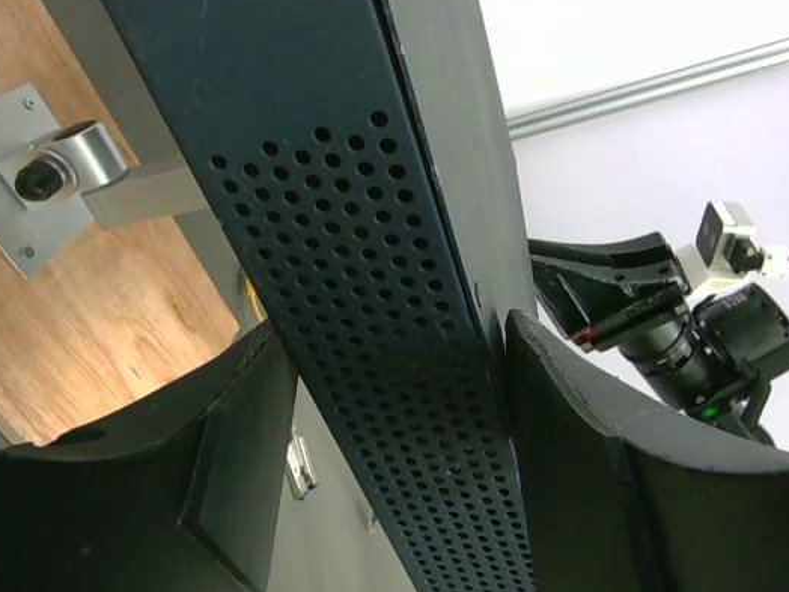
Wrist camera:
Would advancing the gripper 12cm along its pointing direction leave the fingertips short of the point level with the metal bracket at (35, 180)? True or false?
true
Which direction on screen, down or up, brings the metal bracket to the wooden board at (54, 348)?
down
is the metal bracket on the left of the claw? True or false?
true
Horizontally, is the wooden board at (54, 348) to the left or right of the gripper in the frame?
left
Suppose the gripper extends 30cm forward. Do the fingertips end up short of the point level with the wooden board at (54, 348)? True or false?
false
